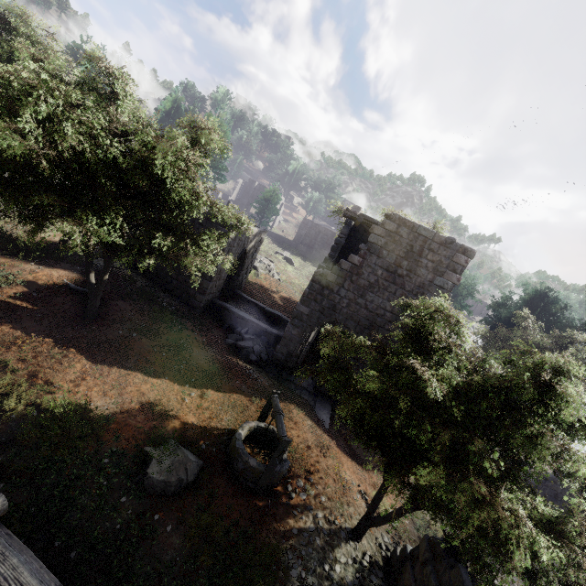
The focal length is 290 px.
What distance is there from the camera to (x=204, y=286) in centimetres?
1569

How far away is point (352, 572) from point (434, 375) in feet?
20.6

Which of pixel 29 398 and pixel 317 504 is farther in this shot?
pixel 317 504

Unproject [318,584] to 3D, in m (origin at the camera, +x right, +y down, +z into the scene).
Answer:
(0.63, 7.26, 7.29)

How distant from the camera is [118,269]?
1532cm

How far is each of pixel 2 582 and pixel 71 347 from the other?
6657 millimetres

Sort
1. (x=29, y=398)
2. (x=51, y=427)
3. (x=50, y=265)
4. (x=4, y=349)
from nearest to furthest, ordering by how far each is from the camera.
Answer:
(x=51, y=427)
(x=29, y=398)
(x=4, y=349)
(x=50, y=265)

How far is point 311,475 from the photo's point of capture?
32.4 feet

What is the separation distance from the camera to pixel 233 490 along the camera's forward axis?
845cm

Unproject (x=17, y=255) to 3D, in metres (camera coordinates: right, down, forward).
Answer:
(-12.57, -1.69, 13.39)

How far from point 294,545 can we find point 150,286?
12.7 m

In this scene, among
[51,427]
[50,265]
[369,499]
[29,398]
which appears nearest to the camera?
[51,427]

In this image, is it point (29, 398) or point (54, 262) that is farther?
point (54, 262)

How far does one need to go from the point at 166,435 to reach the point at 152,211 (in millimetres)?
7510

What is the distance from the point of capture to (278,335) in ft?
54.0

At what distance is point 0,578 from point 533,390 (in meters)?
9.40

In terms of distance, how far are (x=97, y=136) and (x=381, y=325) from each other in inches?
500

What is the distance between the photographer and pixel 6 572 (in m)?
4.24

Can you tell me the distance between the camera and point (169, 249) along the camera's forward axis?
996cm

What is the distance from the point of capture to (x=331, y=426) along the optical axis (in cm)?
1358

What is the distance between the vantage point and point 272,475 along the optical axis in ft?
28.3

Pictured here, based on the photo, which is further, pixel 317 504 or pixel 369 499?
pixel 369 499

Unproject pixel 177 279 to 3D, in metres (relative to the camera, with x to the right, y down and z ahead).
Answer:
(-6.34, -0.73, 16.03)
